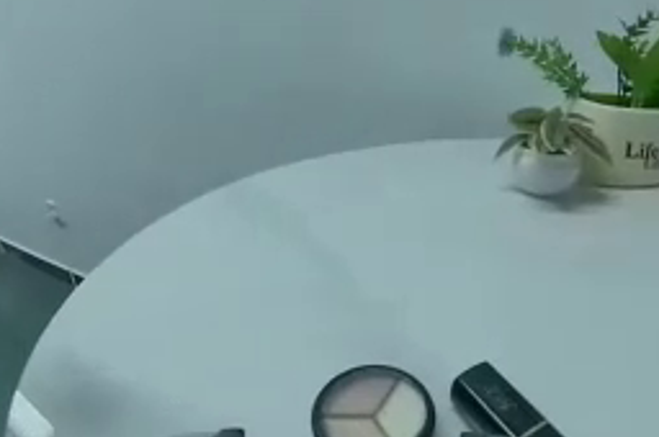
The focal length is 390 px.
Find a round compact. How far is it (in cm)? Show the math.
Location: (374, 425)
Endpoints: (312, 426), (433, 426)
Size in the image = 433 - 312 = 121 px
Actual size ≈ 4.7 cm
Distance = focal length · actual size / size in the image = 390 · 4.7 / 121 = 15.1 cm
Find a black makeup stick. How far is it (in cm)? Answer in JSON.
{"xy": [508, 415], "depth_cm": 13.5}
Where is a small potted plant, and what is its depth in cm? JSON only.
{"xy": [631, 119], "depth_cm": 31.3}
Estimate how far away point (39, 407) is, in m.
0.175
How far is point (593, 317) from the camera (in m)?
0.203
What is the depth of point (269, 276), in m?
0.269
